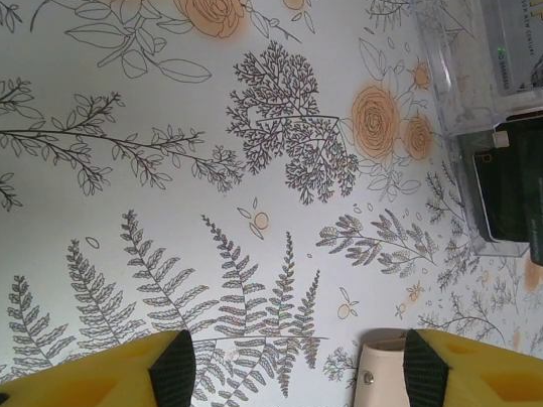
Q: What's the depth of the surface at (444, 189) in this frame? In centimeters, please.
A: It's about 25.9 cm away.
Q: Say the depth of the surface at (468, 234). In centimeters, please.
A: 28.1 cm.
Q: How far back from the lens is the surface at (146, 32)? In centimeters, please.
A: That's 14.0 cm.
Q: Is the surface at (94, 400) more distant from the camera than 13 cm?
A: no
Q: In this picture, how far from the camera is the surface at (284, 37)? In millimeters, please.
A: It's roughly 175 mm from the lens.
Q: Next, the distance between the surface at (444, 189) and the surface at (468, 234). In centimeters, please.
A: About 4.8 cm.
